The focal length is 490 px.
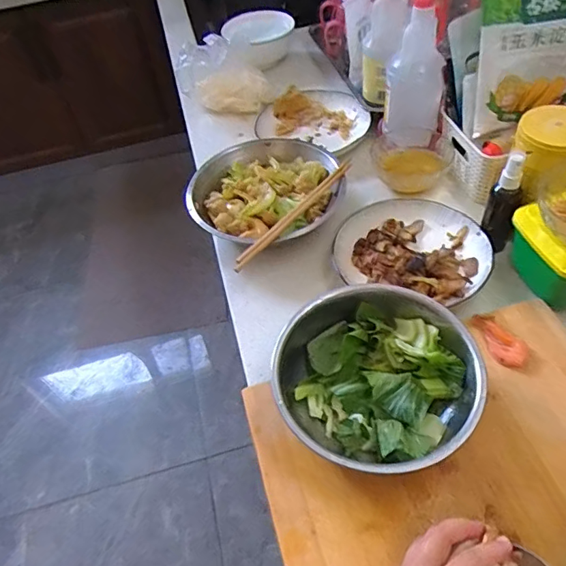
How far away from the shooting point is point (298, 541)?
1.436 feet

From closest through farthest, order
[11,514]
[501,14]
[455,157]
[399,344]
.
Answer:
1. [399,344]
2. [501,14]
3. [455,157]
4. [11,514]

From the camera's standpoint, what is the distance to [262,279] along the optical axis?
66.4 centimetres

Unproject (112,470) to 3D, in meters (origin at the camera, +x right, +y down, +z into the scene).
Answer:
(-0.455, 0.499, 1.294)

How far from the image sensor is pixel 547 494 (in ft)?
1.444

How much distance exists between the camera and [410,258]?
2.074ft

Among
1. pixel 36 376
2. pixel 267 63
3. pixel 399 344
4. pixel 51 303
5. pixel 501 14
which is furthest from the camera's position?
pixel 51 303

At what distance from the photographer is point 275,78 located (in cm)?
105.5

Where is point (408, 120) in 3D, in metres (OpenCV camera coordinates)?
(0.203, -0.263, 0.785)

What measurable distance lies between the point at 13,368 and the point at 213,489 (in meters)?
0.747

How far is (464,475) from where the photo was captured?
457mm

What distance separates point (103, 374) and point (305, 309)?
1.182 m

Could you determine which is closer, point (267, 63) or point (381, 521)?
point (381, 521)

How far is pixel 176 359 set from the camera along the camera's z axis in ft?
5.046

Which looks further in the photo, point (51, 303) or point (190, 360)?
point (51, 303)

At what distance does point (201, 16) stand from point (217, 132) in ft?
2.425

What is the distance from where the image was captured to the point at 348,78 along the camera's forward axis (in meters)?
0.918

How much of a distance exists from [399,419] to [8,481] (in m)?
1.244

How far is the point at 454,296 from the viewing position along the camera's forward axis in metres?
0.590

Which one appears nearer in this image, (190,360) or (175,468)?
(175,468)

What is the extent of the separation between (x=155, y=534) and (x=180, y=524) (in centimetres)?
6.2

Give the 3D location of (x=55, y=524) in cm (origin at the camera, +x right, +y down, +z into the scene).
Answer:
(-57.1, 60.6, 122.0)

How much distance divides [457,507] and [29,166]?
7.277ft
